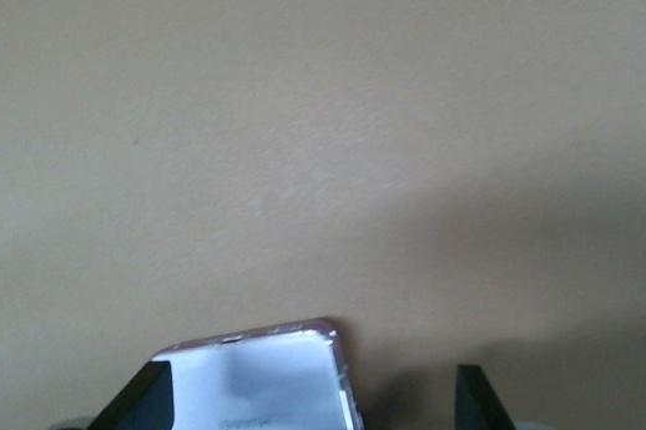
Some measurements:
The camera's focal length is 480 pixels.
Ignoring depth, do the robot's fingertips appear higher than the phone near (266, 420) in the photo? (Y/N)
Y
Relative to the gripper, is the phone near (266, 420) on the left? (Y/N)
Y
